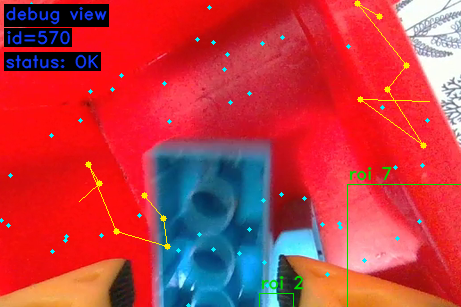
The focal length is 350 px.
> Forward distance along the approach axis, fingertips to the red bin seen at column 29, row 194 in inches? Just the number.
1.0
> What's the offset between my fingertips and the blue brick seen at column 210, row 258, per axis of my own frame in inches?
0.0 to the right / 0.3 up / 0.1 back
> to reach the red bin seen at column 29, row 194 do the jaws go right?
no
